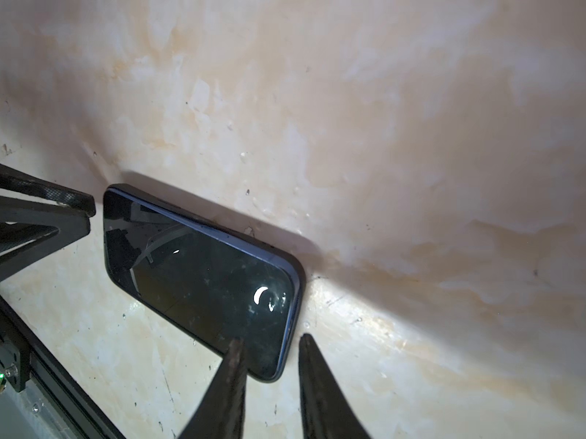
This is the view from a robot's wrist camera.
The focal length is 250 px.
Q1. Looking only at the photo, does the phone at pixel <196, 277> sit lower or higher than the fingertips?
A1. higher

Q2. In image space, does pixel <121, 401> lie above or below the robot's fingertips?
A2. below

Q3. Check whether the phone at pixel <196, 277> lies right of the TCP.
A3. no

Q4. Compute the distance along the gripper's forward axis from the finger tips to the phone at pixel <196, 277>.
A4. 55 millimetres

